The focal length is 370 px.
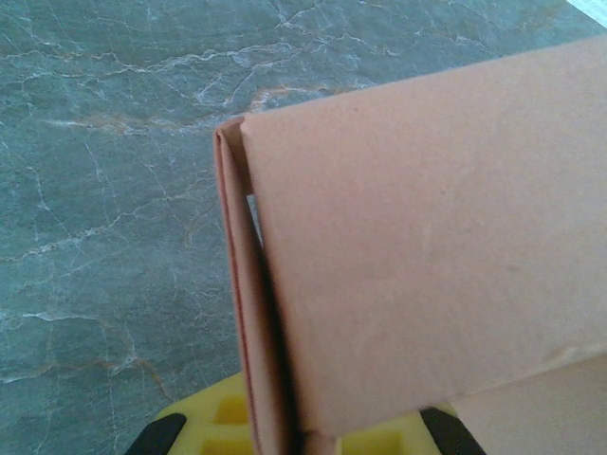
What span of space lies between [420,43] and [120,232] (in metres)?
0.263

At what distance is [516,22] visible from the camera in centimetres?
37.8

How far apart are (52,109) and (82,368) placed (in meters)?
0.106

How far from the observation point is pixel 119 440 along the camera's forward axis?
0.136m

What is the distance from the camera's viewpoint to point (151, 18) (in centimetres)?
18.8

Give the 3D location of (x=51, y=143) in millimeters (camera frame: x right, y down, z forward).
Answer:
(-102, -35, 152)

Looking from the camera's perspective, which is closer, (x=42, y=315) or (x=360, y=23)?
(x=42, y=315)

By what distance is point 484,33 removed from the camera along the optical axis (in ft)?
1.121

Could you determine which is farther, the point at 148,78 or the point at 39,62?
the point at 148,78

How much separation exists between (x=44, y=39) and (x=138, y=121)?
51 mm

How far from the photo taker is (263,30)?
0.220 metres

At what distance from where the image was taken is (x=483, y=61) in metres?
0.326

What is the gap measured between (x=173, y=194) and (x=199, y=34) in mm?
93

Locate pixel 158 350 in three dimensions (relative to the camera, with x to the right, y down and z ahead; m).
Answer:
(-0.057, 0.049, 0.150)

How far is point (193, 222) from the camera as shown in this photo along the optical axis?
171 mm

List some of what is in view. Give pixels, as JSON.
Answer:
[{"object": "paper box", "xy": [427, 265]}]

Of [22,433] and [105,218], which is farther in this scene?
[105,218]

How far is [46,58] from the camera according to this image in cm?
16.0
